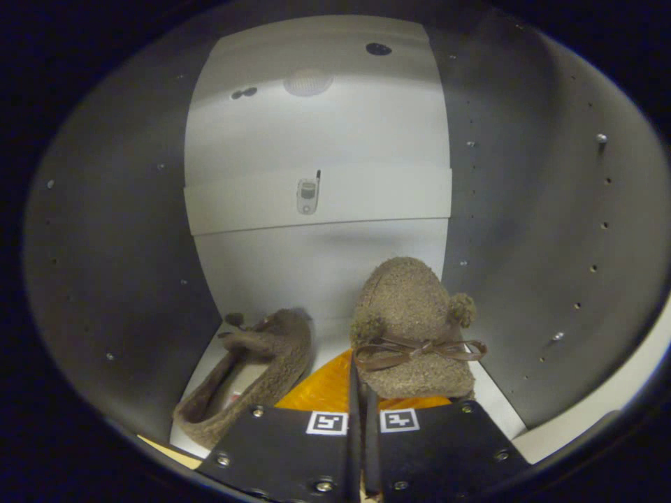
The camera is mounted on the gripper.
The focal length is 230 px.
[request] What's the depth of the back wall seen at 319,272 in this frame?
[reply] That's 28.9 centimetres.
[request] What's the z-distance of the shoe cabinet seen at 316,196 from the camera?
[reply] It's 25.5 centimetres away.
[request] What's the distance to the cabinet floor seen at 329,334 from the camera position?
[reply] It's 28.6 centimetres away.
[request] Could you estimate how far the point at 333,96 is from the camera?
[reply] 21.2 centimetres, roughly.
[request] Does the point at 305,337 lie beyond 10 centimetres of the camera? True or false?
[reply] True
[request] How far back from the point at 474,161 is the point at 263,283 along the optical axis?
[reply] 10.8 centimetres farther.
